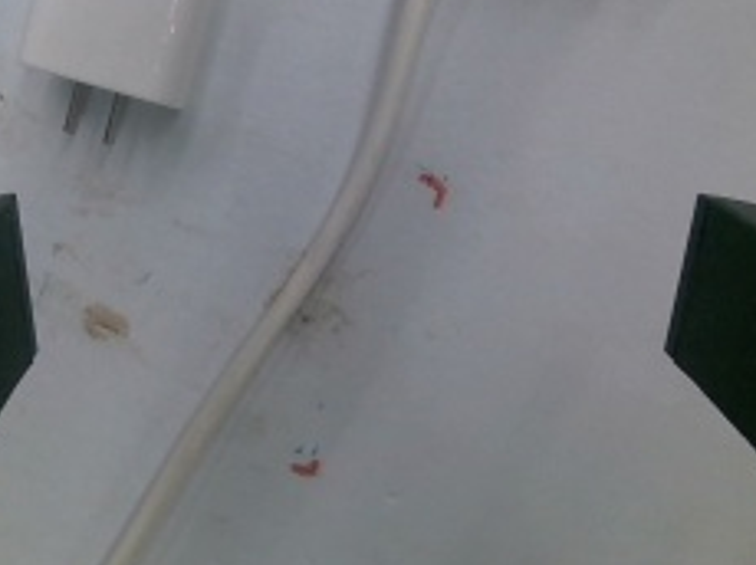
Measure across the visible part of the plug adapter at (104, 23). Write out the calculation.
Actual span ≈ 4.9 cm
Opposite edges: (36, 6), (204, 50)
Span in the image = √((204 - 36)² + (50 - 6)²) = 174 px
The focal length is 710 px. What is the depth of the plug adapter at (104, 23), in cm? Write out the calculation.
Depth = focal length × actual span / span in the image = 710 × 4.9 / 174 = 20.0 cm
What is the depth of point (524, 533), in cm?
21.3
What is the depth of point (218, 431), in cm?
22.2
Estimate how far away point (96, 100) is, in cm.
22.1
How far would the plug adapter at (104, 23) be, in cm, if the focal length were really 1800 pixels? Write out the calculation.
Depth = focal length × actual span / span in the image = 1800 × 4.9 / 174 = 50.7 cm
